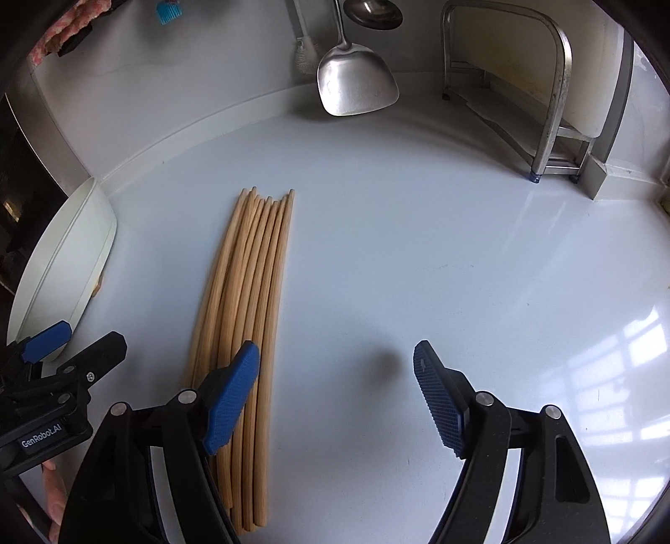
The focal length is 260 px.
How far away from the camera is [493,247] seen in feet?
0.495

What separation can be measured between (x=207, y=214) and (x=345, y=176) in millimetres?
135

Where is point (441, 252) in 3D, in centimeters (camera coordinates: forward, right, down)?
(15.6, 6.8, -2.1)

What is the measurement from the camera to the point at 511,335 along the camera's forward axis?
0.396 ft

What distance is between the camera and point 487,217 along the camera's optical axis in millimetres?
163

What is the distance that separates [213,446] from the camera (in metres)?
0.062

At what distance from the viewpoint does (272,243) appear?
0.177 m

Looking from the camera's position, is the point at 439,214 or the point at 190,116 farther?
the point at 190,116

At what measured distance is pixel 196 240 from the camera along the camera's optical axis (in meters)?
0.204

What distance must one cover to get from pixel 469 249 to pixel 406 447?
0.126 m

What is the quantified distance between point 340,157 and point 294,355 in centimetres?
18.6

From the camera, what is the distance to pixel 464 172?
19.2 cm

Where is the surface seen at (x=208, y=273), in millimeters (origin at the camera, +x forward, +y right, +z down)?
(182, -98, -9)

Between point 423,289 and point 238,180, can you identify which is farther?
point 238,180

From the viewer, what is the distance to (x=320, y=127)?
0.885 feet

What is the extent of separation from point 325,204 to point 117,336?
17.4 cm

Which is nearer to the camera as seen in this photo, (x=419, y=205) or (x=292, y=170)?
(x=419, y=205)

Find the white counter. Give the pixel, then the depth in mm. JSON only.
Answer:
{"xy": [419, 260], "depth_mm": 156}
